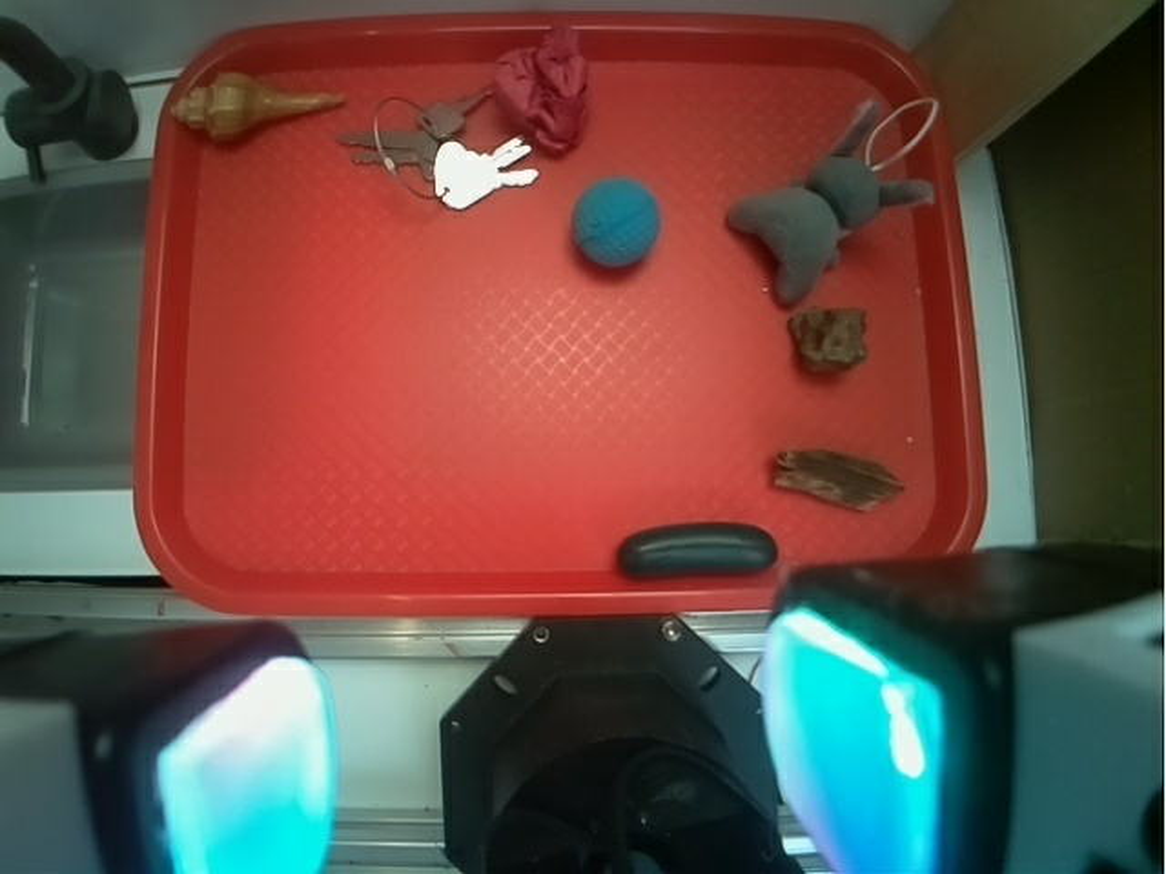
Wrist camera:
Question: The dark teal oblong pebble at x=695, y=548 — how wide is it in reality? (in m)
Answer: ~0.023 m

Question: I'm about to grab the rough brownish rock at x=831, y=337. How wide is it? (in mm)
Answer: ~33 mm

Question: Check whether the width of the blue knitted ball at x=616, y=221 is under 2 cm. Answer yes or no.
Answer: no

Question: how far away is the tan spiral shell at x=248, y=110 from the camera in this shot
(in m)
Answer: ~0.292 m

